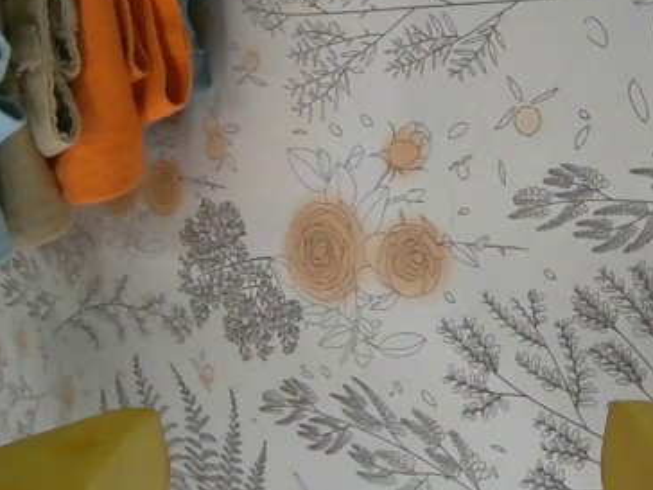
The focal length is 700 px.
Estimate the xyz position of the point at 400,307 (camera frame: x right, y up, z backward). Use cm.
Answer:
(2.7, -2.2, -25.3)

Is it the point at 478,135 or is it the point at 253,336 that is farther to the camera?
the point at 253,336

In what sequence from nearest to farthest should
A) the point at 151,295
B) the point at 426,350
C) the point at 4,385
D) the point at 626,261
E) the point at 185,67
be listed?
the point at 626,261 → the point at 426,350 → the point at 185,67 → the point at 151,295 → the point at 4,385

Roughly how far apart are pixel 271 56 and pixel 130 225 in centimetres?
12.6

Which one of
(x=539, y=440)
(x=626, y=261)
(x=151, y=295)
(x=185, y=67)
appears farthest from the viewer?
(x=151, y=295)

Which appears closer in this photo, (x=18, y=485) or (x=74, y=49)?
(x=18, y=485)

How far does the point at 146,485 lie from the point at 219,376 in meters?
0.232

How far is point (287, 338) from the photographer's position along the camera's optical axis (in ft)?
0.959

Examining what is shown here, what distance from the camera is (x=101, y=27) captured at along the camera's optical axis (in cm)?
25.8

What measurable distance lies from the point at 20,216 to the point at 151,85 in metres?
0.070

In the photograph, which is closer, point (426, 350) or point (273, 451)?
point (426, 350)

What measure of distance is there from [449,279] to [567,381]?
51mm

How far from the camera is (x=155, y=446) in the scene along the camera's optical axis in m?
0.096

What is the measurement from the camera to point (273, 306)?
0.297 metres

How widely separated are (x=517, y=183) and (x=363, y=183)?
2.49 inches

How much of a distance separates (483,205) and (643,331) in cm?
6.3

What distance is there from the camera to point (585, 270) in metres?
0.207

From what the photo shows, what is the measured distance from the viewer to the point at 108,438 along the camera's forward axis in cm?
8.5

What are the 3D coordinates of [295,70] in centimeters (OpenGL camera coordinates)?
(-1.3, 7.1, -28.1)

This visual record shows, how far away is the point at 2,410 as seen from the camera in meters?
0.464

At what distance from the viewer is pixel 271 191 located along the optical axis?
0.965 feet

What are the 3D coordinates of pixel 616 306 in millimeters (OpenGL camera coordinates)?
(85, -18, -202)

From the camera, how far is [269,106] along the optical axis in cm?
29.2
